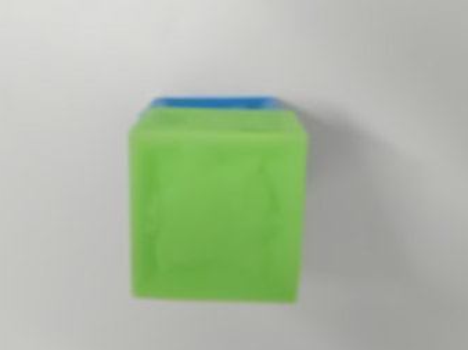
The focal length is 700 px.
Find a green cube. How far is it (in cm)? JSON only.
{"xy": [219, 165], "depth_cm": 21.1}
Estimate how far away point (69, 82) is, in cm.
30.6
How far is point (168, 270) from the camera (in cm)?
22.1
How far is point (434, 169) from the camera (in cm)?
31.7
